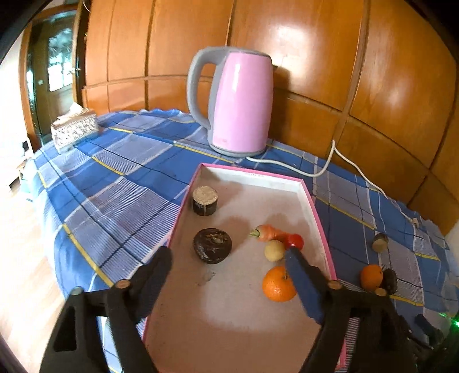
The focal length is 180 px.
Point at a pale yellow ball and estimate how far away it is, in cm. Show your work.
Pixel: (274, 250)
Opposite edges: (274, 239), (274, 262)
Apparent size = 262 - 239 = 23 px
True size ≈ 2.7 cm
Distance = focal length * true size / apparent size = 180 * 2.7 / 23 = 21.1 cm
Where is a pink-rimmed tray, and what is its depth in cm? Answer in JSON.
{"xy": [252, 178], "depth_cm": 30.4}
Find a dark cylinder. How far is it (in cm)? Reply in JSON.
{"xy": [204, 200], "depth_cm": 23.4}
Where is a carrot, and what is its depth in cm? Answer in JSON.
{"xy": [268, 232], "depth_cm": 21.8}
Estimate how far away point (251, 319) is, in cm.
14.8
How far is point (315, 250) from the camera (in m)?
0.211
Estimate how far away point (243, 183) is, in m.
0.310
